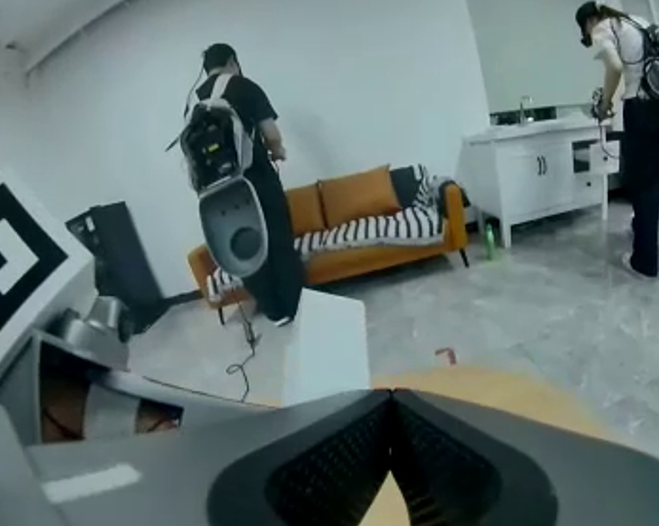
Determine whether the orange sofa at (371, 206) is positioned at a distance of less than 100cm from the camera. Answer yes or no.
no
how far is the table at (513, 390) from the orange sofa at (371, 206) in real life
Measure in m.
1.640m
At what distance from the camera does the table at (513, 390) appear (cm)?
33.8cm
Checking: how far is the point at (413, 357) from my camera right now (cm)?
109.4cm
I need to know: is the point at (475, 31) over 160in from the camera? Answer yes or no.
no
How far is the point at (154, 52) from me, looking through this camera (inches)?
74.7in
